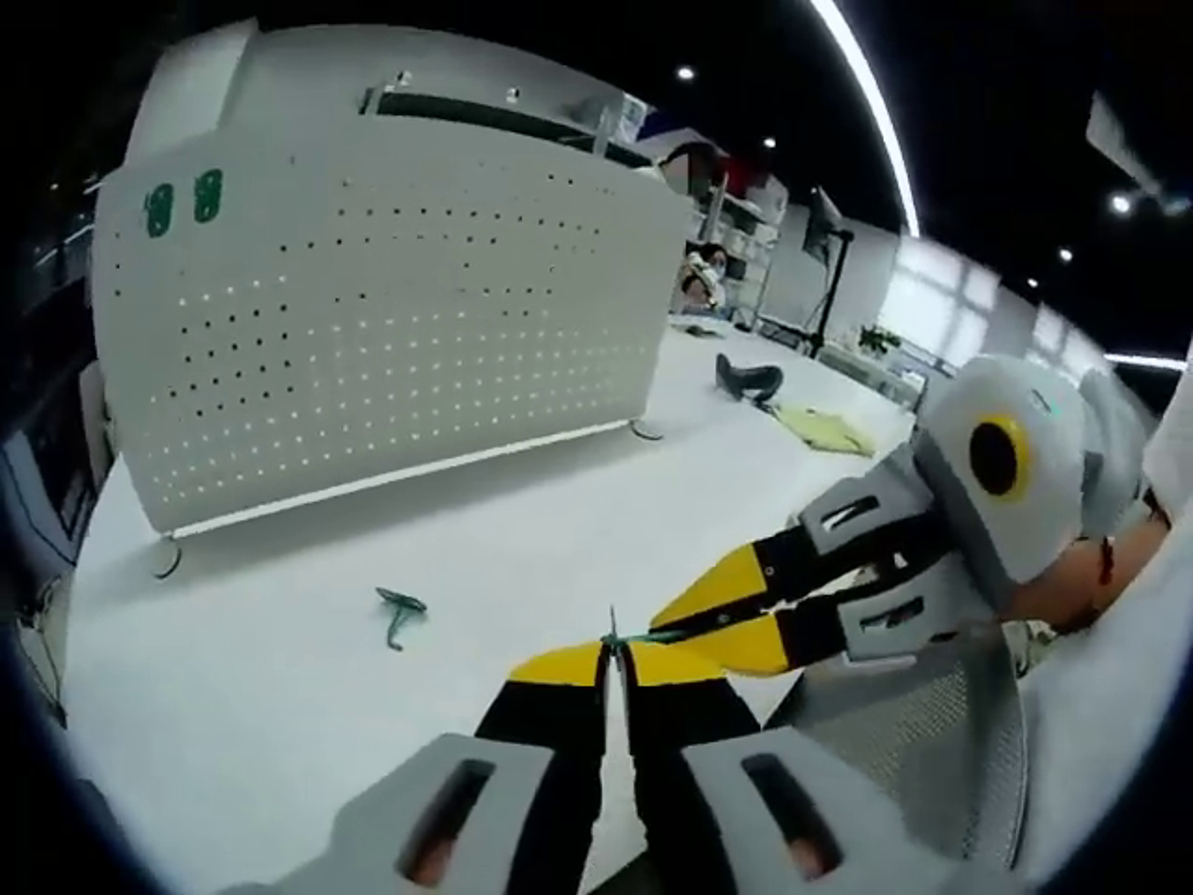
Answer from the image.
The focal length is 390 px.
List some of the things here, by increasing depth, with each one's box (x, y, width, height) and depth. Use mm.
yellow-green cloth: [772, 405, 102, 52], 797 mm
black curved object: [716, 354, 67, 51], 912 mm
black monitor: [802, 186, 41, 82], 1547 mm
green potted plant: [857, 326, 45, 30], 3125 mm

